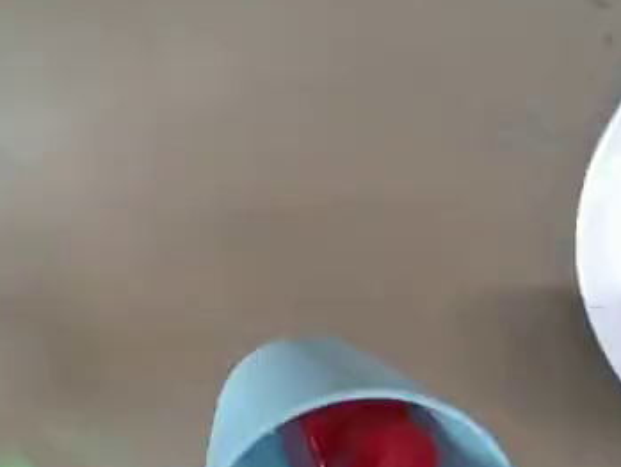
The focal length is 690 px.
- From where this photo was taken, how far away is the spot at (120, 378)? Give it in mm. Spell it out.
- Six hundred millimetres.
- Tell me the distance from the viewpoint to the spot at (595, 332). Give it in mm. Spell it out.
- Two hundred ninety millimetres.
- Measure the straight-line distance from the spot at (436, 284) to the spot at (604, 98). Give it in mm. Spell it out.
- One hundred twelve millimetres.
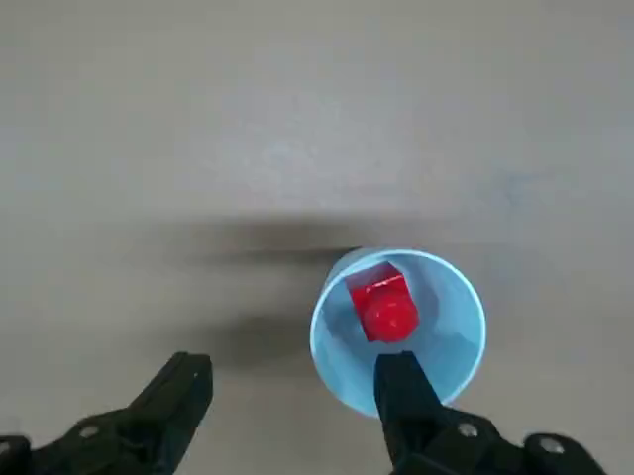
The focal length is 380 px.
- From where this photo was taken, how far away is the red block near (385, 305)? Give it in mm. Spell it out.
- One hundred ninety-seven millimetres.
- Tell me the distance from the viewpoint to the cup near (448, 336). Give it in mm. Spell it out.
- One hundred ninety millimetres.
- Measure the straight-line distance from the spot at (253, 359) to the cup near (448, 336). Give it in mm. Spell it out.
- One hundred twenty-six millimetres.
